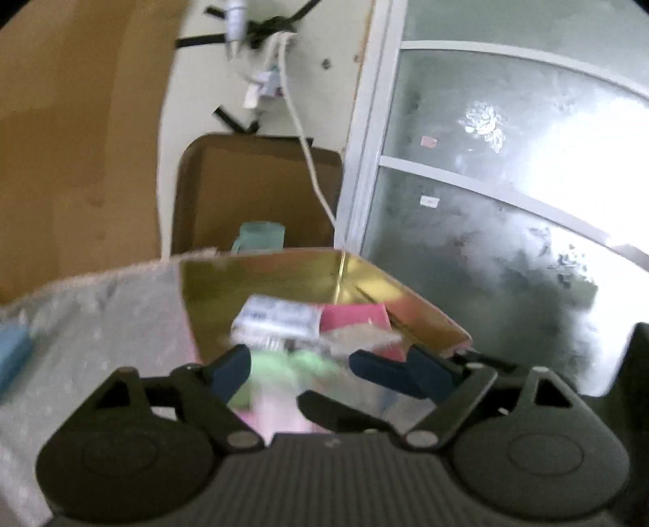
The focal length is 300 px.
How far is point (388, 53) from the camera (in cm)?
50.9
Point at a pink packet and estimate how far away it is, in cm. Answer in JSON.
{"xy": [357, 320], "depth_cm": 43.3}
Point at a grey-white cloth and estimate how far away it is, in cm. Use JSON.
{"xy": [122, 316], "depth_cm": 35.2}
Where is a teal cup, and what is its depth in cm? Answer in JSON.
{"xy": [262, 237], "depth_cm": 49.2}
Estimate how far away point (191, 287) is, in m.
0.425
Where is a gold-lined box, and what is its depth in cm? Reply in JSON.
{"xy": [264, 280], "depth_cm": 48.9}
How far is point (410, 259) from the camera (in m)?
0.604
